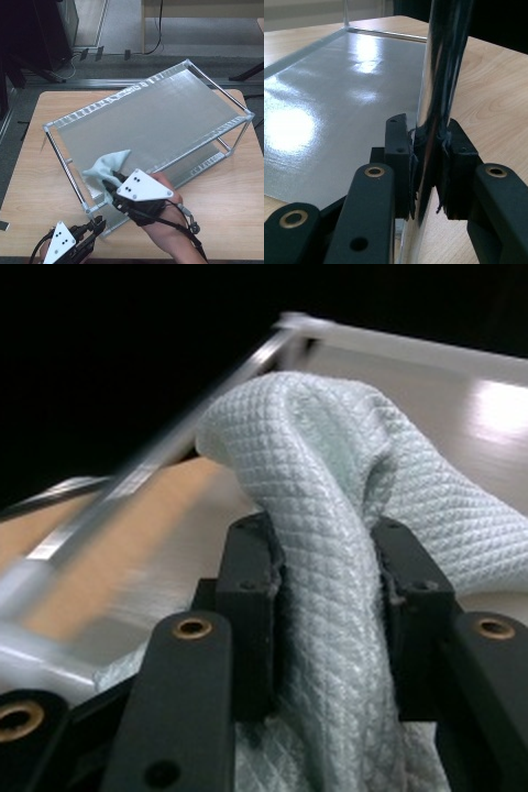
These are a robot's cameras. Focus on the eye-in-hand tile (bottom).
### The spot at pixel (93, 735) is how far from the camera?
2.5 inches

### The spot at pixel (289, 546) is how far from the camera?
3.6 inches

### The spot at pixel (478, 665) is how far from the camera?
2.4 inches

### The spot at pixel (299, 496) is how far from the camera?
3.6 inches

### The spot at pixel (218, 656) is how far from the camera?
2.6 inches

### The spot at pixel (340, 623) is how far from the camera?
3.1 inches

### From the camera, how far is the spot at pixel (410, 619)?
2.9 inches

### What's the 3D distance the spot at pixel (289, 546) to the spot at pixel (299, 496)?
0.4 inches

